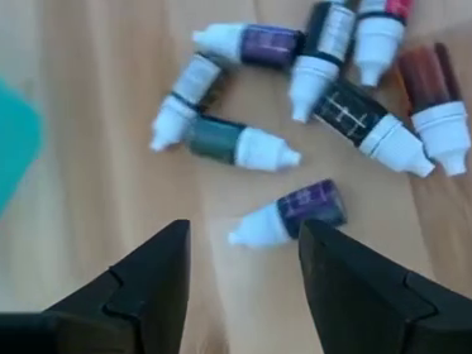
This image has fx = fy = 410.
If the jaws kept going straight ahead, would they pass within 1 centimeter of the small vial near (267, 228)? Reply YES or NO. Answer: NO
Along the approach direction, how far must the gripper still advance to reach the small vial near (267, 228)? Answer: about 2.0 inches
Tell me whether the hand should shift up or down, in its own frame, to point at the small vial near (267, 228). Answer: down
